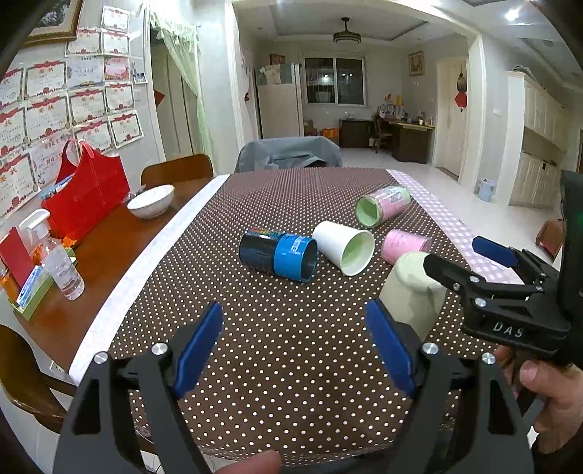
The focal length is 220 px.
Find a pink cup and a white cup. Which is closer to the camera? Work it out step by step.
Pink cup: at (399, 242), depth ≈ 31.7 cm
White cup: at (351, 259), depth ≈ 35.6 cm
Depths: 31.7 < 35.6
Answer: pink cup
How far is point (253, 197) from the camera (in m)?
0.618
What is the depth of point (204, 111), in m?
1.917
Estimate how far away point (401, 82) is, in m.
3.695
